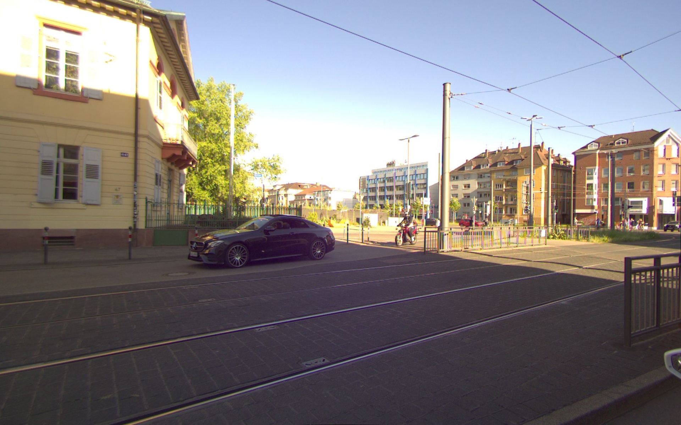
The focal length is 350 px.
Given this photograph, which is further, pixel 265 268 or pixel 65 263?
pixel 65 263

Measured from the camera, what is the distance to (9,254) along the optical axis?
1057 centimetres

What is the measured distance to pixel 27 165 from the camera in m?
12.1

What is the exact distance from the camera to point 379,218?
188ft

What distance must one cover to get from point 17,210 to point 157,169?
516 centimetres

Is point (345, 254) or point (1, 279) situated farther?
point (345, 254)

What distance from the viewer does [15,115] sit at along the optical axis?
38.8ft

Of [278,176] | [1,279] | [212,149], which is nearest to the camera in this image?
[1,279]

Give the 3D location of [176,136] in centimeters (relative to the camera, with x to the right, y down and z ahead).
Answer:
(-956, -430, 1997)

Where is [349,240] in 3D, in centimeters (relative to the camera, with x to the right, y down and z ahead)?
(34, 127, 1829)

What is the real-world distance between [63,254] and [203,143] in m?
43.2

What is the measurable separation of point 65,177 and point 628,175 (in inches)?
3711

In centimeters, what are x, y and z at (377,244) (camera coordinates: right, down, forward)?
(162, 130, 1625)

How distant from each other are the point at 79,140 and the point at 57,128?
69 centimetres

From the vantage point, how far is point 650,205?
7167 cm

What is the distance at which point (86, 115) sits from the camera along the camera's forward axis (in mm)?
12913

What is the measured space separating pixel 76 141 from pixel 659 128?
320ft

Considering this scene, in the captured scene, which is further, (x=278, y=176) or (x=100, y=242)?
(x=278, y=176)

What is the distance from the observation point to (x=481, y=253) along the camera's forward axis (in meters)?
12.8

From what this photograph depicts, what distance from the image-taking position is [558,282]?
24.0ft

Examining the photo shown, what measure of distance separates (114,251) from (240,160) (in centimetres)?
4927

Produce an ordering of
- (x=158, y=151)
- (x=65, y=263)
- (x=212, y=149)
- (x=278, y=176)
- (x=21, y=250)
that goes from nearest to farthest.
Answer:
(x=65, y=263), (x=21, y=250), (x=158, y=151), (x=212, y=149), (x=278, y=176)

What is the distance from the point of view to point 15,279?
718 centimetres
